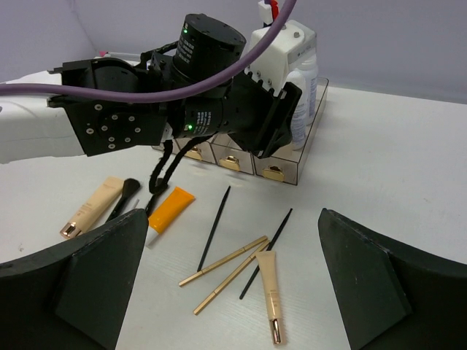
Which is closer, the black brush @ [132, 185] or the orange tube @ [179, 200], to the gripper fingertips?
orange tube

